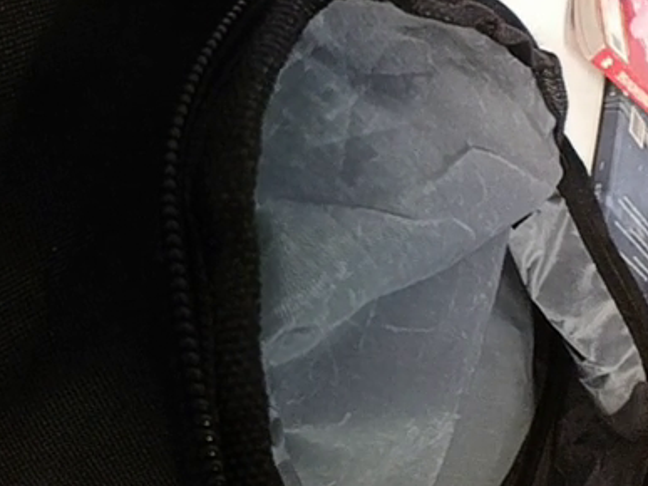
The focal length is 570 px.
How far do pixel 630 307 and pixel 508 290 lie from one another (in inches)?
2.83

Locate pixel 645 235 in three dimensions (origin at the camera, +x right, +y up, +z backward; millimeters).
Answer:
(269, 1, -428)

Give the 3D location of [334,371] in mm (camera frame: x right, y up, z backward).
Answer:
(3, -38, -168)

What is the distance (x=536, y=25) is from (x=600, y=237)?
140mm

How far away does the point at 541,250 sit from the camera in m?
0.27

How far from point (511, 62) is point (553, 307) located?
0.15 metres

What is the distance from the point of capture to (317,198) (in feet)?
0.48

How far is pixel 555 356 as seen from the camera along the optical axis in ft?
1.01

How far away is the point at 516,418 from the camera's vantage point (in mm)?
298

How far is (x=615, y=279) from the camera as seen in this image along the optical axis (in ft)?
0.90

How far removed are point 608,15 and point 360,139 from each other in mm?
294

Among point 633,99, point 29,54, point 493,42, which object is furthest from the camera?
point 633,99

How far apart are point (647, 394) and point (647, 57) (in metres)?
0.24

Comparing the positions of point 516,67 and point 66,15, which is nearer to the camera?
point 66,15

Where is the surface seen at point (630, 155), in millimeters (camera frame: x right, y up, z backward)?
(240, 63, -399)

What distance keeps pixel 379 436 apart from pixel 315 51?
120mm

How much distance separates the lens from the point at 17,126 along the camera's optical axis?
10.3 cm

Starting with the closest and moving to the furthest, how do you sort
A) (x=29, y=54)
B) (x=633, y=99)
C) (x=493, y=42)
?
(x=29, y=54) → (x=493, y=42) → (x=633, y=99)

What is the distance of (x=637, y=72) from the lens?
0.35 metres

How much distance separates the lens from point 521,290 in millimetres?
289

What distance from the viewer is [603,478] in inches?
10.97
